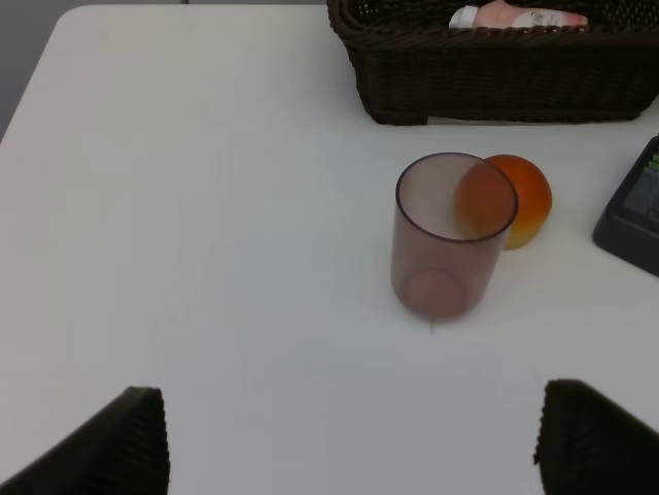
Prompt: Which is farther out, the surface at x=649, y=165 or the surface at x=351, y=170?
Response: surface at x=351, y=170

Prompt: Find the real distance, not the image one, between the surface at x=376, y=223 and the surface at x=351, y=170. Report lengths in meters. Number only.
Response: 0.056

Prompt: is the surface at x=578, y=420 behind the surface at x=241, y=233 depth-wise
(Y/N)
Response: N.

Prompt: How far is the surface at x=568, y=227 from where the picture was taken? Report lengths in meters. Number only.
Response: 0.472

